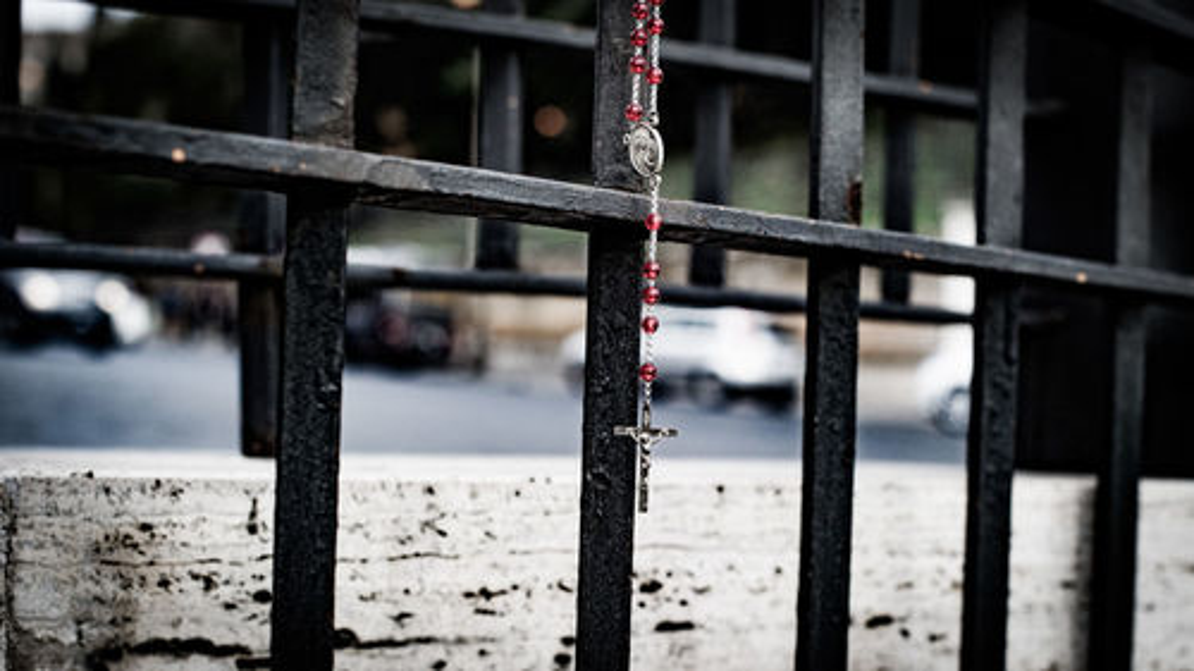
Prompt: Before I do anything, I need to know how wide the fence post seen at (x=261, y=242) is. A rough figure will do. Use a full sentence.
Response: The real width of the fence post seen at (x=261, y=242) is roughly 25 millimetres.

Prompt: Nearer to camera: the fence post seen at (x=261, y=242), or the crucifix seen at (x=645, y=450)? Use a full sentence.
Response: Of the fence post seen at (x=261, y=242) and the crucifix seen at (x=645, y=450), the camera is closer to the crucifix.

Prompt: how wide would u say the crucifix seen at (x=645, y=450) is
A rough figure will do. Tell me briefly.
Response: Edge to edge, the crucifix seen at (x=645, y=450) spans 25 millimetres.

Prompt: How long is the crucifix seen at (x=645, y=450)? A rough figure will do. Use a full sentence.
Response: The real-world length of the crucifix seen at (x=645, y=450) comes to approximately 45 millimetres.

